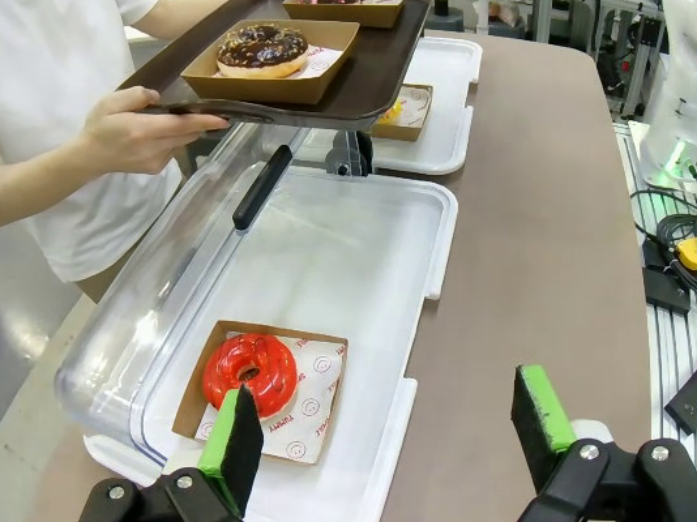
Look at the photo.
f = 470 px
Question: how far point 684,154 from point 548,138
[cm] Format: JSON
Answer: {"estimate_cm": 36.9}

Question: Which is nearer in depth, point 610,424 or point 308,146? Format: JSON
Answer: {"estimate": "point 610,424"}

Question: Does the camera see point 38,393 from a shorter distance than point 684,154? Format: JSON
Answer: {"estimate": false}

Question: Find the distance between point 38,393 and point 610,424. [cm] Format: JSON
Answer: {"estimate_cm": 168.4}

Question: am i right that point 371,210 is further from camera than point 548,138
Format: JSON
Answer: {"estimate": false}

